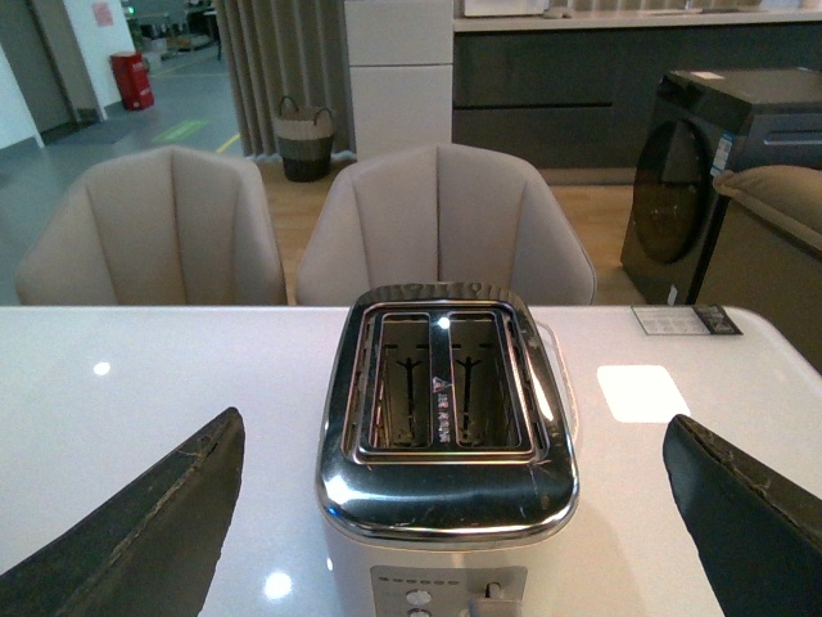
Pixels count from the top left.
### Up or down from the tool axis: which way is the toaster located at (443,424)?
down

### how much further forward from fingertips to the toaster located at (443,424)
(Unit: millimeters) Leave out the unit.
163

